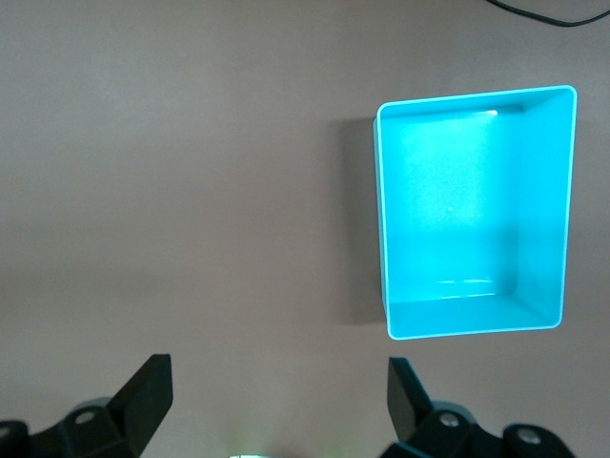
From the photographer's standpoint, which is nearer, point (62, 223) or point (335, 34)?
point (335, 34)

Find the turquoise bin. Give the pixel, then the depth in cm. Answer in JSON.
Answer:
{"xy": [542, 192], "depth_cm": 51.6}

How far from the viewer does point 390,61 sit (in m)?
0.53

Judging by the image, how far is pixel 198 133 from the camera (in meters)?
0.56

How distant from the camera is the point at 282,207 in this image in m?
0.58

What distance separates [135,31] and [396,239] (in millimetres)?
499

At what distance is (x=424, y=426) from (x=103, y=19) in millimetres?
646

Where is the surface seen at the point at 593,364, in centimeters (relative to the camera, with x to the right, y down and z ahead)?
(49.3, 23.0, 63.0)

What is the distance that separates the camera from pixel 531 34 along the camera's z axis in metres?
0.52

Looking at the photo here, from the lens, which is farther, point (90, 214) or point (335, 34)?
point (90, 214)

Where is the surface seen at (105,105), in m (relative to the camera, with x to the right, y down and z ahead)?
(-0.307, -0.190, 0.555)

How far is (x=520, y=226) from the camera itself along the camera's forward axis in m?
0.57

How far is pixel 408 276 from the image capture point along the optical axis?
0.60 meters

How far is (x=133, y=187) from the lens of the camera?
583 mm

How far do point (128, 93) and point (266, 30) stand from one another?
0.746ft

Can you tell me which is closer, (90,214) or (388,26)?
(388,26)

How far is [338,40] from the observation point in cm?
52.6

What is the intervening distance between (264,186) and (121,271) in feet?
0.93
